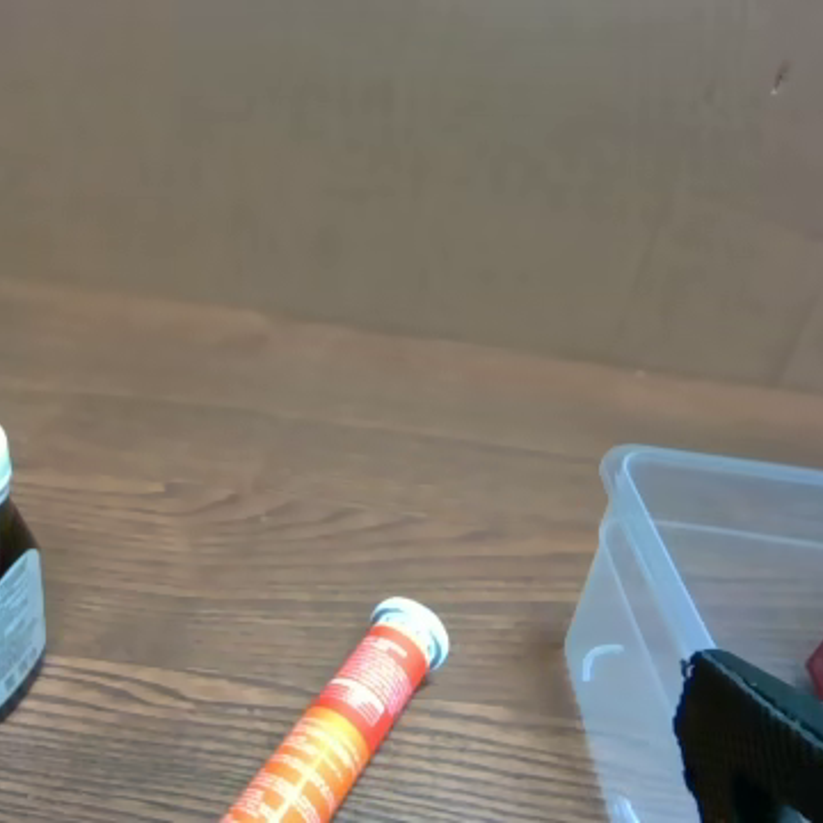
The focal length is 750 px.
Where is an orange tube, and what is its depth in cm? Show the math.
Position in the image: (302, 785)
Opposite edges: (311, 705), (374, 751)
Size in the image = √((374 − 311)² + (751 − 705)²) = 78 px
True size ≈ 2.6 cm
Depth = focal length × true size / size in the image = 750 × 2.6 / 78 = 25.0 cm
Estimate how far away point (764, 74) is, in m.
0.510
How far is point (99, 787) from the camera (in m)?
0.248
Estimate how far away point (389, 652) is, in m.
0.279
